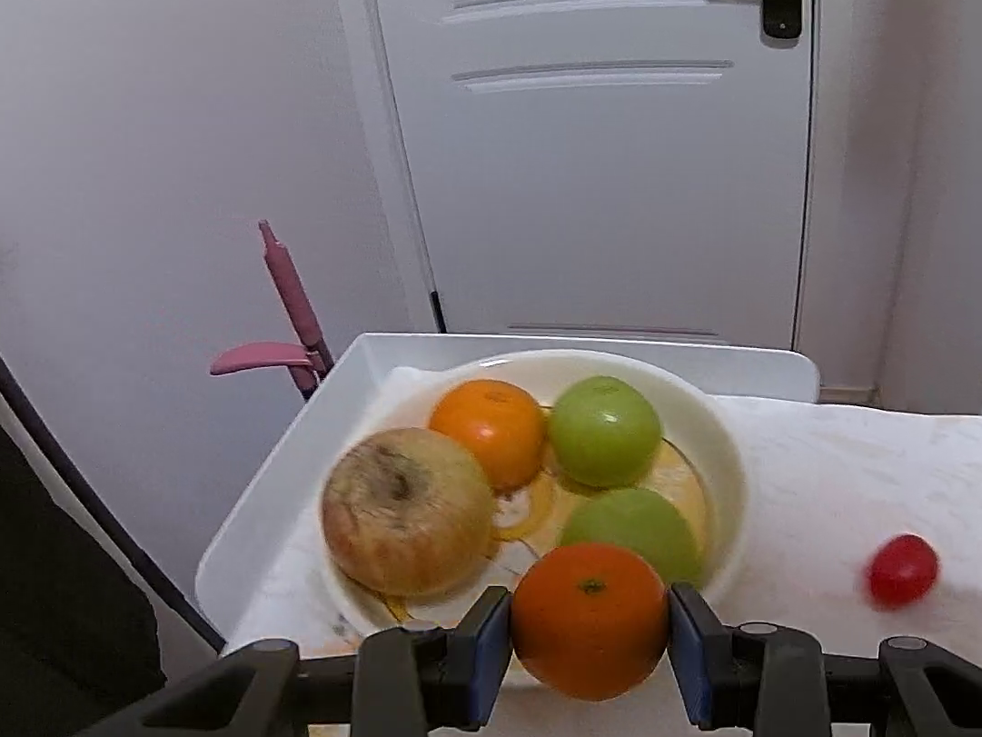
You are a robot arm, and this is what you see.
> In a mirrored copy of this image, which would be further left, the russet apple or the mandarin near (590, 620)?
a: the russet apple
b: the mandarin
b
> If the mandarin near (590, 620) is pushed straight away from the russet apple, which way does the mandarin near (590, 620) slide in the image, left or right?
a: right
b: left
a
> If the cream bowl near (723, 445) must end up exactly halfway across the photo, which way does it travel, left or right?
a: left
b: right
a
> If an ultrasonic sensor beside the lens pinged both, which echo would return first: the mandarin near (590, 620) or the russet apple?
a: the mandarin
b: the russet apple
a
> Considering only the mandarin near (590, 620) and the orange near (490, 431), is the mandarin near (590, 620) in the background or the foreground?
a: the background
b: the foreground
b
